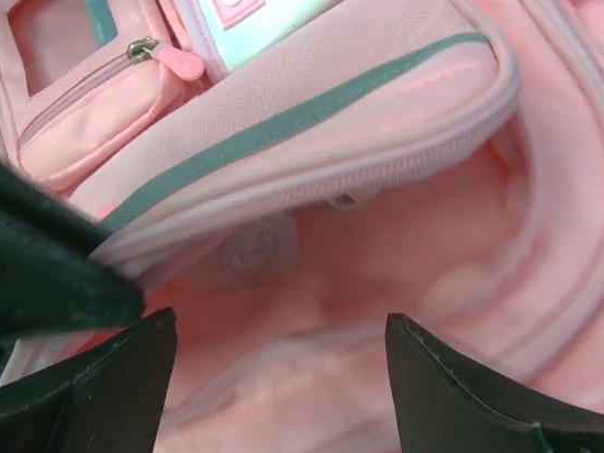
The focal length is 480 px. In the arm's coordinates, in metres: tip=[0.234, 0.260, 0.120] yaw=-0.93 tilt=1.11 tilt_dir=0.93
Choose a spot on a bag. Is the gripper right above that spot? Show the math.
Bag: pixel (470, 109)
Spot straight below the gripper: (339, 325)
Gap right in the image: about 0.062 m
Gap up in the image: about 0.053 m
Image right, in the arm's axes = (cos(yaw), sin(yaw)) = (cos(-0.93), sin(-0.93)) = (0.598, -0.802)
Image up, in the arm's axes = (-sin(yaw), cos(yaw)) = (0.802, 0.598)
Move = gap right * image right + gap up * image up = 0.062 * (0.598, -0.802) + 0.053 * (0.802, 0.598) = (0.080, -0.018) m
New position = tip + move = (0.234, 0.260) + (0.080, -0.018) = (0.314, 0.242) m
Length of the move = sqrt(0.080^2 + (-0.018)^2) = 0.082 m
Lined up (within 0.02 m)? 0.082 >= 0.02, so no
